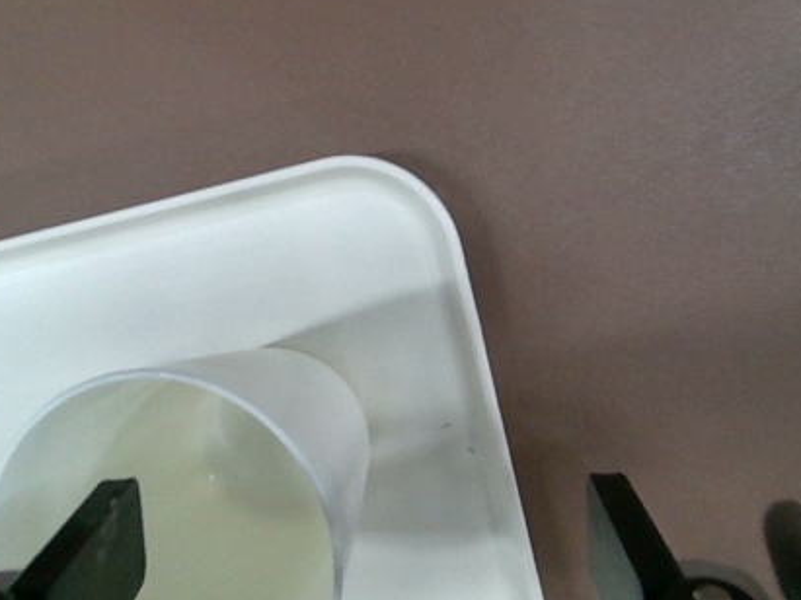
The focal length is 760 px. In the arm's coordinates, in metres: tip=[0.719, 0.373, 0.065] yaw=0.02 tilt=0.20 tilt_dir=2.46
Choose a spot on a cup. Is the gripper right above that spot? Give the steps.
Cup: pixel (246, 445)
Spot straight below the gripper: (408, 416)
Gap right in the picture ≈ -0.049 m
Gap up in the picture ≈ -0.009 m
Picture right, in the arm's axes = (cos(yaw), sin(yaw)) = (cos(0.02), sin(0.02)) = (1.000, 0.020)
Picture up, in the arm's axes = (-sin(yaw), cos(yaw)) = (-0.020, 1.000)
Move = gap right · picture right + gap up · picture up = -0.049 · (1.000, 0.020) + (-0.009) · (-0.020, 1.000) = (-0.049, -0.010) m
Goal = tip + move = (0.719, 0.373) + (-0.049, -0.010) = (0.670, 0.363) m
Distance to move = √((-0.049)² + (-0.010)²) = 0.050 m
Lined up (within 0.02 m)? 0.050 ≥ 0.02, so no
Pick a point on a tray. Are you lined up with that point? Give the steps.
Tray: pixel (328, 258)
Spot straight below the gripper: (408, 416)
Gap right in the picture ≈ -0.024 m
Gap up in the picture ≈ 0.047 m
Picture right, in the arm's axes = (cos(yaw), sin(yaw)) = (cos(0.02), sin(0.02)) = (1.000, 0.020)
Picture up, in the arm's axes = (-sin(yaw), cos(yaw)) = (-0.020, 1.000)
Move = gap right · picture right + gap up · picture up = -0.024 · (1.000, 0.020) + 0.047 · (-0.020, 1.000) = (-0.025, 0.047) m
Goal = tip + move = (0.719, 0.373) + (-0.025, 0.047) = (0.694, 0.420) m
Distance to move = √((-0.025)² + 0.047²) = 0.053 m
Lined up (within 0.02 m)? 0.053 ≥ 0.02, so no
